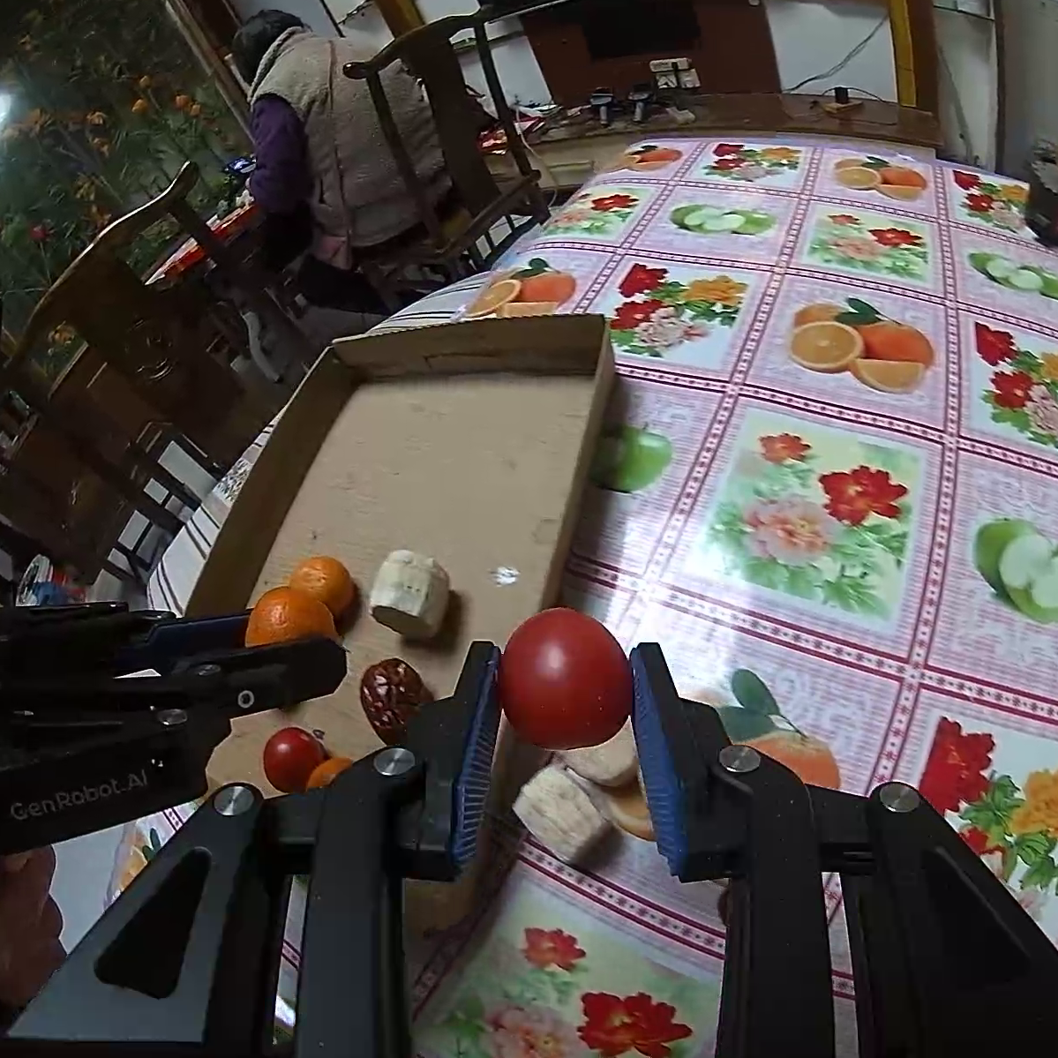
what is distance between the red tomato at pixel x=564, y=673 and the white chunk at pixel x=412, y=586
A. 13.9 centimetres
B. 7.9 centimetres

A

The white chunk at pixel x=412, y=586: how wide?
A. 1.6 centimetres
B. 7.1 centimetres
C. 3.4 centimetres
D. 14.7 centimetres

C

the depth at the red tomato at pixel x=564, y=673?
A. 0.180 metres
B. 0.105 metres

B

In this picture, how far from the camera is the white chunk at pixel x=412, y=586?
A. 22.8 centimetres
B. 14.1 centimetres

A

